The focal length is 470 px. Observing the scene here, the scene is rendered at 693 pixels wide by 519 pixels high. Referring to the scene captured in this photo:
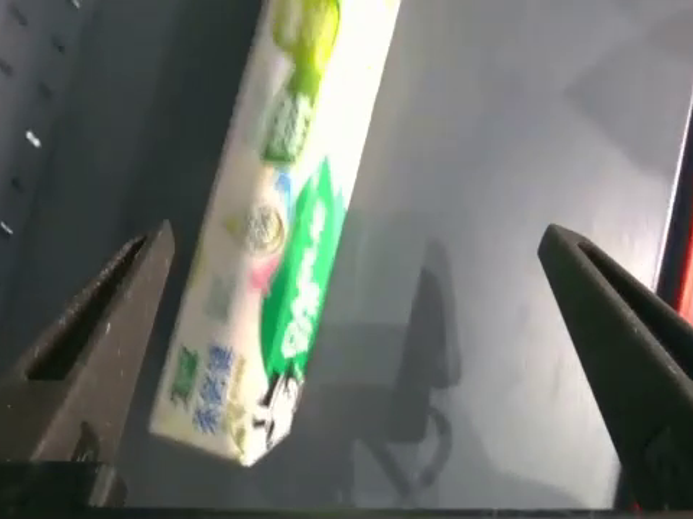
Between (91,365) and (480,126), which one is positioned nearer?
(91,365)

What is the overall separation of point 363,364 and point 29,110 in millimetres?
191

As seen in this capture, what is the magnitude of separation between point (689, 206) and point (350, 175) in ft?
0.438

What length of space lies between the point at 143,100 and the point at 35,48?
0.165 ft

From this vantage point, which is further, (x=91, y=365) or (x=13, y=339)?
(x=13, y=339)

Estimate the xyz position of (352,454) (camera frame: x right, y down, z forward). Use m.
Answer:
(0.002, 0.078, 0.187)

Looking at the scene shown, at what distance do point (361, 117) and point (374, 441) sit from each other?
129 mm

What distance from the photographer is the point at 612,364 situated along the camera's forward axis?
3.90 inches

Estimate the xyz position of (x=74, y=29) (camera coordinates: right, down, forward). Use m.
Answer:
(-0.131, -0.111, 0.221)

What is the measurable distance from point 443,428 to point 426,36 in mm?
164

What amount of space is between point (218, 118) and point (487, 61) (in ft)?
0.399

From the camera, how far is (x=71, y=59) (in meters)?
0.225

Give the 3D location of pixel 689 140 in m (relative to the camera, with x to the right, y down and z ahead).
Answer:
(0.134, -0.047, 0.194)

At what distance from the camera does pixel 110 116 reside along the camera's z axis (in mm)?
223

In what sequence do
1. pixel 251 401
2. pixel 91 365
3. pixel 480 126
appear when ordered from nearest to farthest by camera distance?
pixel 91 365 < pixel 251 401 < pixel 480 126

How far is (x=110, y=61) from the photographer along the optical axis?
225 mm

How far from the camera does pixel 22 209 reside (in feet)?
0.719

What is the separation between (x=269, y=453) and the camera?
0.635 ft

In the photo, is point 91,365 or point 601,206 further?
point 601,206

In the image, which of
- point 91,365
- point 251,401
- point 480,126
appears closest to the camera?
point 91,365

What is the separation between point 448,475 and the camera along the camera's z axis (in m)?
0.180

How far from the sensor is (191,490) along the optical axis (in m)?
0.194

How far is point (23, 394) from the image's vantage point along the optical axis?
73mm
